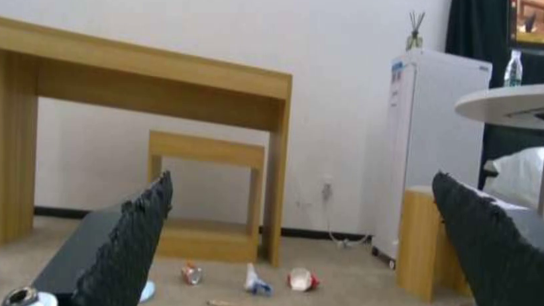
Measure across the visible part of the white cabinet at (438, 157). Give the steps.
True span ≈ 54.3 cm
Edge pixels: (389, 151), (478, 163)
Span in pixels = √((478 − 389)² + (163 − 151)²) = 90 px
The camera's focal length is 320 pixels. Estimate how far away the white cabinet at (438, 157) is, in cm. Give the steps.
Depth = focal length × true span / span in pixels = 320 × 54.3 / 90 = 193.1 cm
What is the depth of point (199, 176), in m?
2.196
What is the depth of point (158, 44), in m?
2.114
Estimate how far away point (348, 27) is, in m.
2.386
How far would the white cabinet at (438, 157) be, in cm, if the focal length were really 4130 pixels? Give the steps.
Depth = focal length × true span / span in pixels = 4130 × 54.3 / 90 = 2491.8 cm
